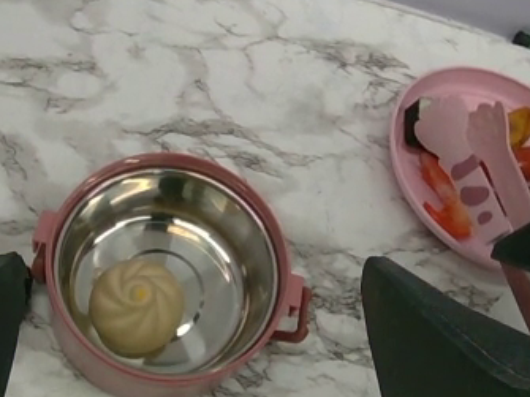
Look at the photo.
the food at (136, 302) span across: 5.6 cm
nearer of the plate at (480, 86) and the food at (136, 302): the food
